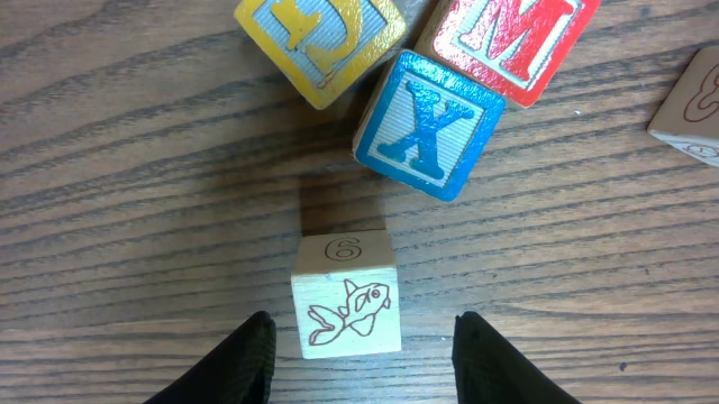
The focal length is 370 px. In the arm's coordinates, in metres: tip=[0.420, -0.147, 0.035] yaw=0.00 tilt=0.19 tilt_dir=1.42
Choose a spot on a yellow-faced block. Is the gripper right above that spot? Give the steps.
Yellow-faced block: at (322, 38)
Spot straight below the gripper: (356, 308)
Gap right in the image ≈ -0.008 m
Gap up in the image ≈ 0.073 m
Image right, in the arm's axes = (cos(yaw), sin(yaw)) = (cos(0.00), sin(0.00)) = (1.000, 0.000)
Image up, in the arm's axes = (-sin(yaw), cos(yaw)) = (0.000, 1.000)
Move = gap right · image right + gap up · image up = -0.008 · (1.000, 0.000) + 0.073 · (0.000, 1.000) = (-0.008, 0.073) m
Target = tip + move = (0.420, -0.147) + (-0.008, 0.073) = (0.412, -0.074) m
Distance to move = √((-0.008)² + 0.073²) = 0.073 m
Lined up (within 0.02 m)? 0.073 ≥ 0.02, so no
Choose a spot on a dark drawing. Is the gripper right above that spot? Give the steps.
Dark drawing: at (367, 297)
Spot straight below the gripper: (356, 308)
Gap right in the image ≈ 0.004 m
Gap up in the image ≈ 0.004 m
Image right, in the arm's axes = (cos(yaw), sin(yaw)) = (cos(0.00), sin(0.00)) = (1.000, 0.000)
Image up, in the arm's axes = (-sin(yaw), cos(yaw)) = (0.000, 1.000)
Move = gap right · image right + gap up · image up = 0.004 · (1.000, 0.000) + 0.004 · (0.000, 1.000) = (0.004, 0.004) m
Target = tip + move = (0.420, -0.147) + (0.004, 0.004) = (0.424, -0.143) m
Distance to move = √(0.004² + 0.004²) = 0.006 m
Lined up (within 0.02 m)? 0.006 < 0.02, so yes
